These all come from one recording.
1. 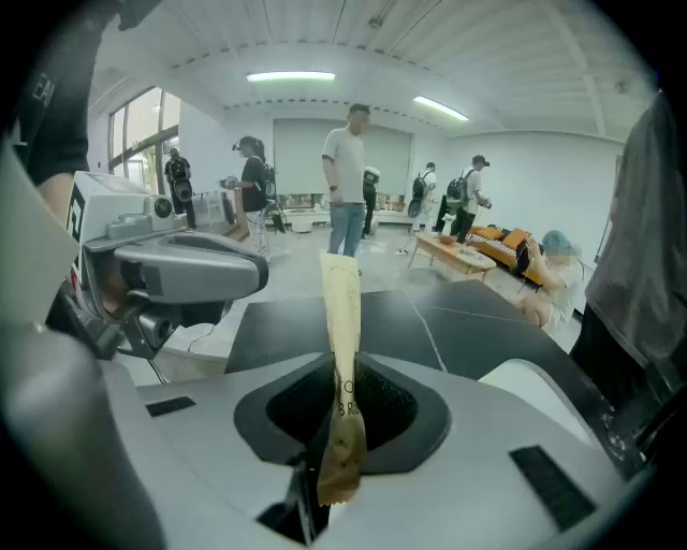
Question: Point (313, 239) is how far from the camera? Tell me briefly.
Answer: It's about 9.9 feet away.

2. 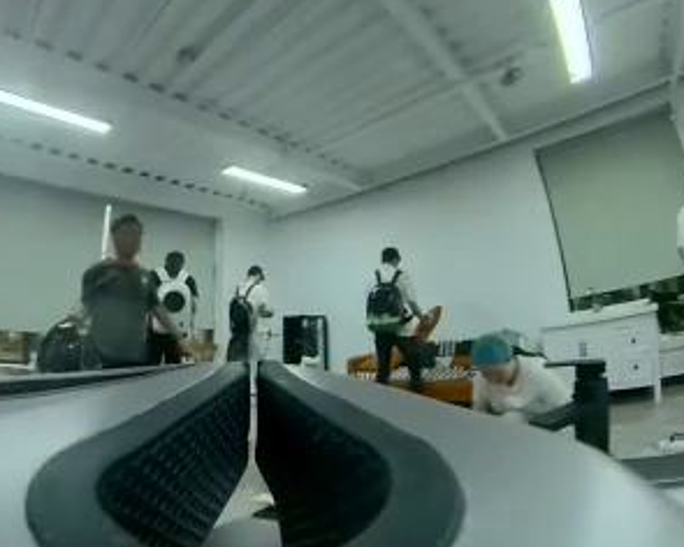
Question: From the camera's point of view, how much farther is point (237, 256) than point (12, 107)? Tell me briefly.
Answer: 10.0 feet farther.

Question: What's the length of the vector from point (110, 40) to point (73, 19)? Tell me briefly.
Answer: Just about 1.0 feet.

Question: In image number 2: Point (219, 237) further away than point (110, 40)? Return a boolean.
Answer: true

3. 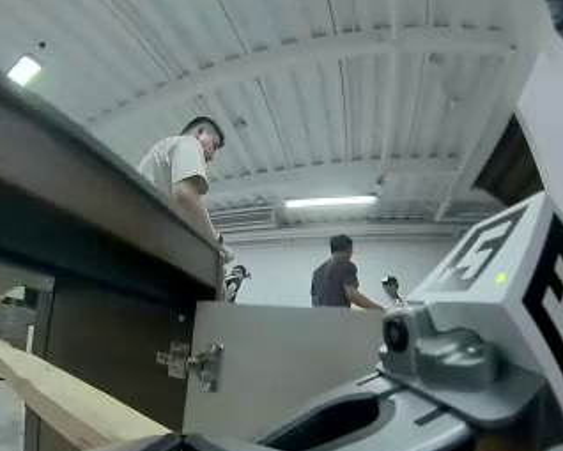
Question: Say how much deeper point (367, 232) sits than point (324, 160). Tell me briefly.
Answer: I'd say 3.3 feet.

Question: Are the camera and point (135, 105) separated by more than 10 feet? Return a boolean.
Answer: false

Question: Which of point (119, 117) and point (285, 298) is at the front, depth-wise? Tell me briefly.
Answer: Should be point (119, 117).

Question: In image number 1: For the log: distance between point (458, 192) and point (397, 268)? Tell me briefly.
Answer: Close to 4.6 feet.

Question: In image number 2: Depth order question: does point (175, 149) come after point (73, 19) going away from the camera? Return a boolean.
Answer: true

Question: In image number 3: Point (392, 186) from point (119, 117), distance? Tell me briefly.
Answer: I get 10.6 feet.

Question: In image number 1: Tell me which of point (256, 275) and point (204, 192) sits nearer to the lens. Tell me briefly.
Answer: Point (256, 275) sits closer.

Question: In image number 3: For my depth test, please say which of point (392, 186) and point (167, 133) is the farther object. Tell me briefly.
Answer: Point (392, 186), it's more distant.

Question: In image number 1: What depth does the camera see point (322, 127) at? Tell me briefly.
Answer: Somewhere near 9.5 feet.

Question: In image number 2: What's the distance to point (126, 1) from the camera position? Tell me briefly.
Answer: Point (126, 1) sits about 4.5 feet away.

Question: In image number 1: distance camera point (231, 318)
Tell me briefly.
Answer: Maybe 3.9 feet.

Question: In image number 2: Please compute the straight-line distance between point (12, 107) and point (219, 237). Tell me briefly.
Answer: Roughly 10.6 feet in a straight line.

